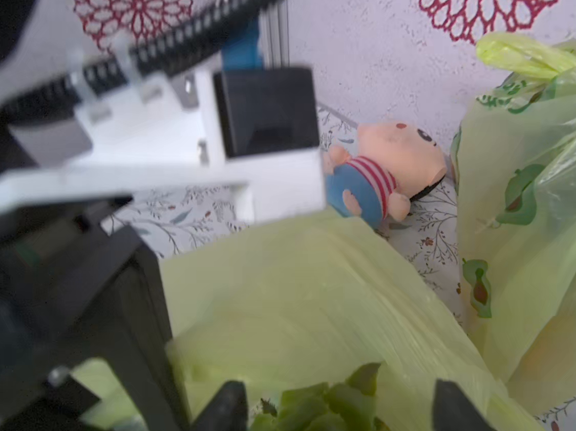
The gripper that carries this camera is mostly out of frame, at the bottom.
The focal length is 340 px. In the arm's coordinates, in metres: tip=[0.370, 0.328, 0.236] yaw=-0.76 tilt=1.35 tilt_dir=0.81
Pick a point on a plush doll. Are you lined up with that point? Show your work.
Plush doll: at (397, 167)
Where the gripper would land if lowered vertically: below the picture
Error right in the picture ≈ 0.067 m
Error up in the picture ≈ 0.307 m
Picture right, in the arm's axes = (cos(yaw), sin(yaw)) = (cos(-0.76), sin(-0.76)) = (0.725, -0.689)
Picture up, in the arm's axes = (-sin(yaw), cos(yaw)) = (0.689, 0.725)
Move = error right × picture right + error up × picture up = 0.067 × (0.725, -0.689) + 0.307 × (0.689, 0.725) = (0.260, 0.176) m
New position = tip + move = (0.370, 0.328) + (0.260, 0.176) = (0.630, 0.504) m
Length of the move = √(0.260² + 0.176²) = 0.314 m
Lined up (within 0.02 m)? 0.314 ≥ 0.02, so no
